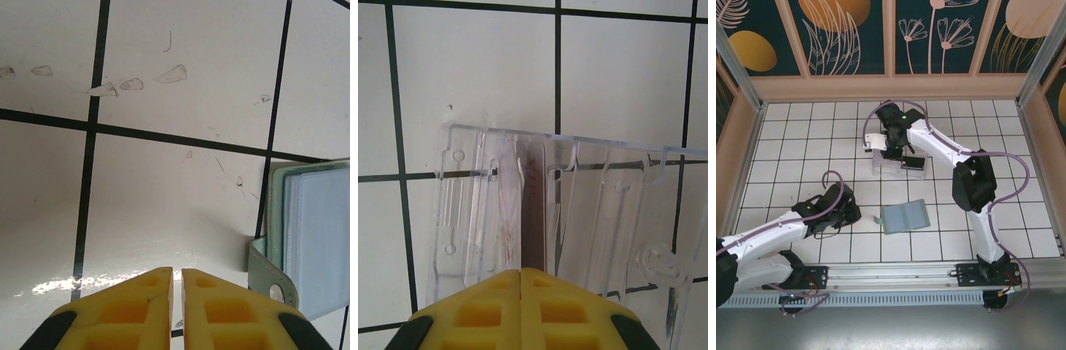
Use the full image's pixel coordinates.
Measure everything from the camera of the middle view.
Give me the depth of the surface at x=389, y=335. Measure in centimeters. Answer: roughly 18.3 cm
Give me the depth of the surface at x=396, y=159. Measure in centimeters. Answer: roughly 16.8 cm
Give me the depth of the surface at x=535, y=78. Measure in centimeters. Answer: roughly 18.4 cm
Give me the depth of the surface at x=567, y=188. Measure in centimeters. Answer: roughly 19.7 cm
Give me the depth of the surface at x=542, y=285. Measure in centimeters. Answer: roughly 7.9 cm
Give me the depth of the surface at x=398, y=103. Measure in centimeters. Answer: roughly 16.4 cm
